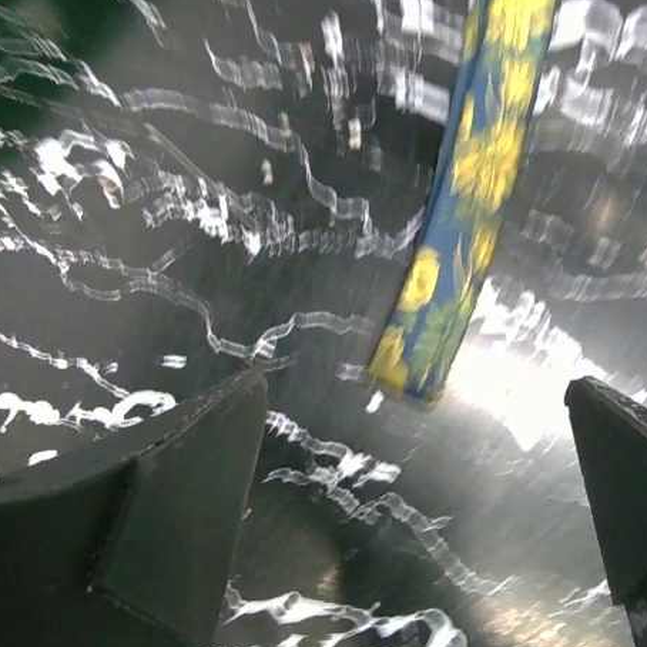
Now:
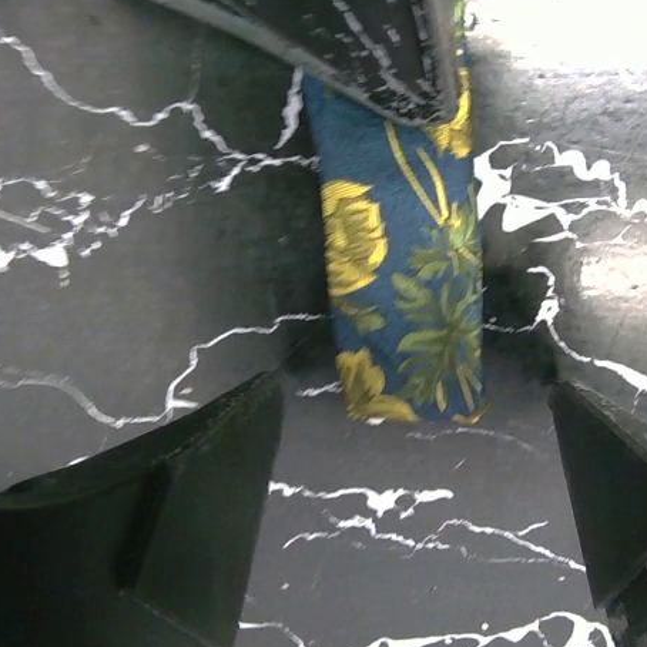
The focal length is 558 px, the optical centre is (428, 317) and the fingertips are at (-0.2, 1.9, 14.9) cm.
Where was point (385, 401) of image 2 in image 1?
[397, 368]
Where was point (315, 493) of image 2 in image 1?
[312, 438]
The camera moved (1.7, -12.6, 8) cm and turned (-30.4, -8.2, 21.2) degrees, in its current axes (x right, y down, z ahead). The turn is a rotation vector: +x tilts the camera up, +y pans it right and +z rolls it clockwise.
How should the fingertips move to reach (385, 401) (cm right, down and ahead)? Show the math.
In image 1: (397, 368)
Lens distortion: small
Corrected for the turn = (397, 368) rotated by (30.4, 8.2, -21.2) degrees = (441, 54)
Shift in y = 54 − 401 = -347 px
Pixels from centre = 54 − 317 = -263 px
Depth = (focal length × move down − pixels from centre × move ahead) / shift = (558 × (-12.6) − (-263) × 8) / (-347) = (-7030.8 − (-2104)) / (-347) = -4926.8 / (-347) = 14.2 cm
Right of the camera = (x − centre x) × depth / focal length = (385 − 428) × 14.2 / 558 = -1.1 cm
Down from the camera = (y − centre y) × depth / focal length = (401 − 317) × 14.2 / 558 = 2.1 cm
From the fingertips = (right, down, depth) − fingertips = (-1.1, 2.1, 14.2) − (-0.2, 1.9, 14.9) = (-0.9, 0.2, -0.7) cm
Is that point where the fingertips would close? yes
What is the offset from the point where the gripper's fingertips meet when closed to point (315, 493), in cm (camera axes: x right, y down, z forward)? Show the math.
In image 1: (312, 438)
Lens distortion: small
Corrected for the turn = (312, 438) rotated by (30.4, 8.2, -21.2) degrees = (388, 161)
Shift in y = 161 − 493 = -332 px
Pixels from centre = 161 − 317 = -156 px
Depth = (focal length × move down − pixels from centre × move ahead) / shift = (558 × (-12.6) − (-156) × 8) / (-332) = (-7030.8 − (-1248)) / (-332) = -5782.8 / (-332) = 17.4 cm
Right of the camera = (x − centre x) × depth / focal length = (315 − 428) × 17.4 / 558 = -3.5 cm
Down from the camera = (y − centre y) × depth / focal length = (493 − 317) × 17.4 / 558 = 5.5 cm
From the fingertips = (right, down, depth) − fingertips = (-3.5, 5.5, 17.4) − (-0.2, 1.9, 14.9) = (-3.3, 3.6, 2.5) cm
Is that point where the fingertips would close? no
